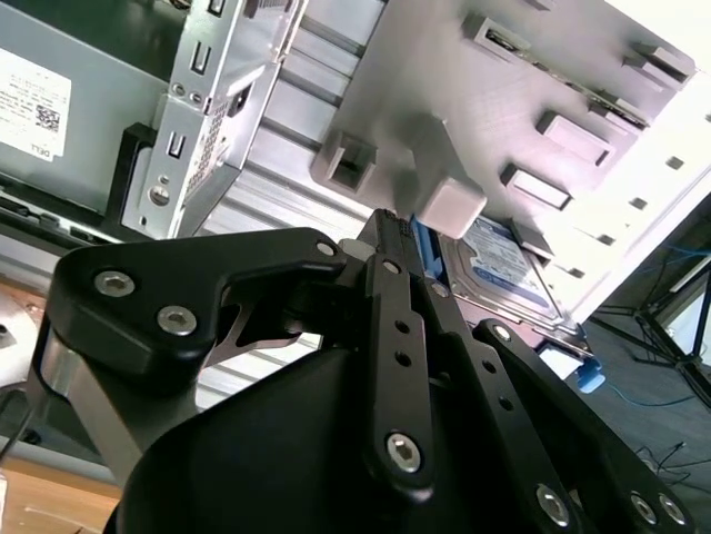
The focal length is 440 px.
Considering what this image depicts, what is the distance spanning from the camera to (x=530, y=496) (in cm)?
6.5

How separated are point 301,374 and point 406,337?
2.4 cm

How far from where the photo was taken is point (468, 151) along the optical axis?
347 mm

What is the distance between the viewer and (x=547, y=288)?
30.6 cm

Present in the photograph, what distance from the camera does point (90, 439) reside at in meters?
0.081

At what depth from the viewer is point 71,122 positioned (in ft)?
0.642

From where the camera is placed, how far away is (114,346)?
0.069 meters

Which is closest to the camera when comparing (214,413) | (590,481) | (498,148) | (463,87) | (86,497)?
(214,413)

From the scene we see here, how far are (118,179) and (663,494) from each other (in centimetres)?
21.7

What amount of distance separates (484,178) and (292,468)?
1.091 ft

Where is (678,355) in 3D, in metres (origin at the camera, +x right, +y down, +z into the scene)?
(0.813, 0.228, 1.092)

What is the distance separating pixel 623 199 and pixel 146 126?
0.368 m

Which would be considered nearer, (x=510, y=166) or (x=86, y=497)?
(x=510, y=166)

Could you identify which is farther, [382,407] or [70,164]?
[70,164]

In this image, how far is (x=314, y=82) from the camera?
331 mm

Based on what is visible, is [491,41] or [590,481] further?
[491,41]

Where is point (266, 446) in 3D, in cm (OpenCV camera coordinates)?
(-1.3, 2.6, 6.3)

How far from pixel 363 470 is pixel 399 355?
2.8 centimetres

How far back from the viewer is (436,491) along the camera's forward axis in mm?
68

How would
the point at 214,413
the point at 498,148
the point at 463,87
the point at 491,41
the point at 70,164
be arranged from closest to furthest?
1. the point at 214,413
2. the point at 70,164
3. the point at 491,41
4. the point at 463,87
5. the point at 498,148

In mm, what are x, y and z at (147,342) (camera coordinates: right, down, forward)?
(-32, 12, 68)

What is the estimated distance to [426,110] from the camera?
333 mm

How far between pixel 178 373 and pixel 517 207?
347mm
